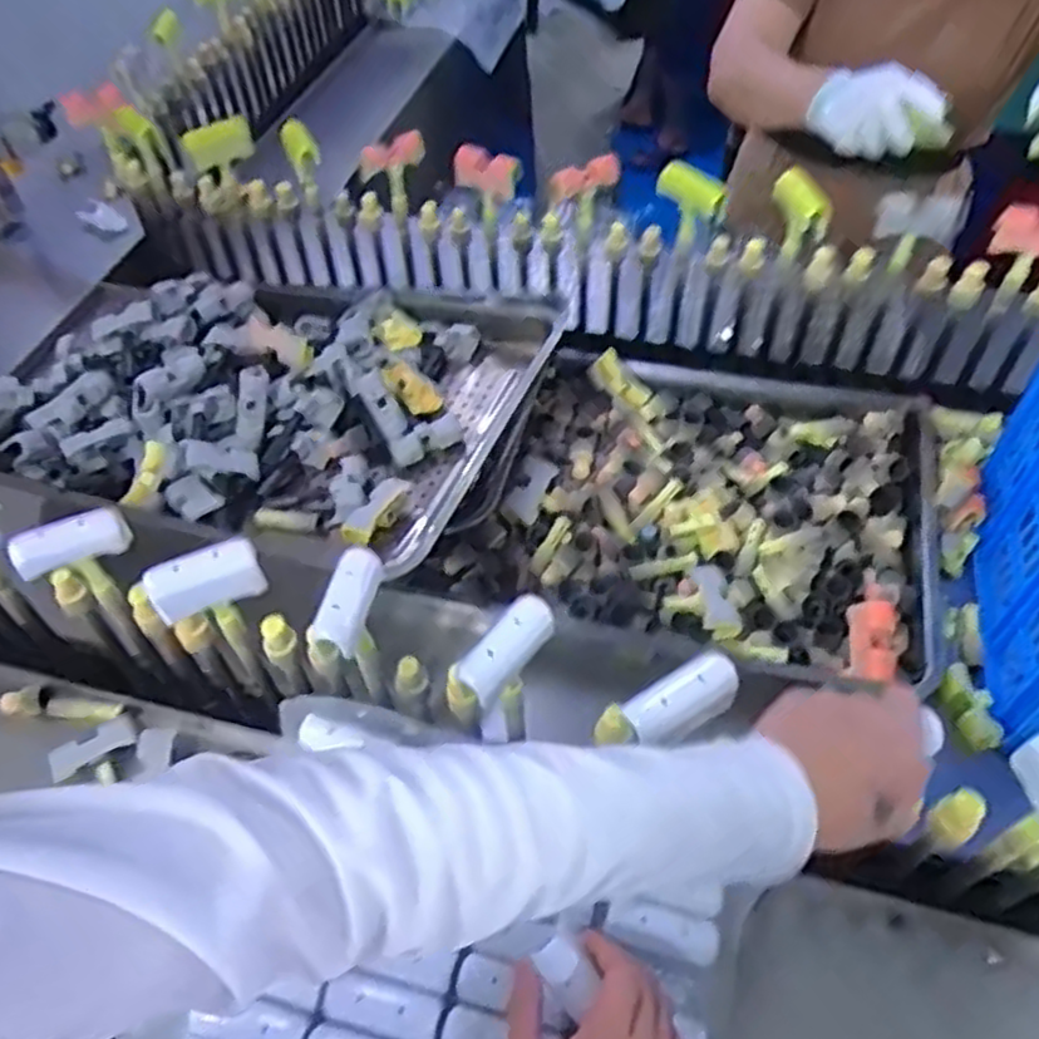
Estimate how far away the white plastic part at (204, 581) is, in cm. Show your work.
Endpoints: (148, 600), (258, 561)
Physical span ≈ 8.6 cm
Span in the image = √((258 - 148)² + (600 - 561)²) = 117 px
Focal length ≈ 840 px
Depth = focal length × physical span / span in the image = 840 × 8.6 / 117 = 61.7 cm
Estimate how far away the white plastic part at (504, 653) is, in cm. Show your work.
Endpoints: (547, 604), (469, 690)
Physical span ≈ 7.7 cm
Span in the image = √((547 - 469)² + (690 - 604)²) = 116 px
Depth = focal length × physical span / span in the image = 840 × 7.7 / 116 = 55.8 cm
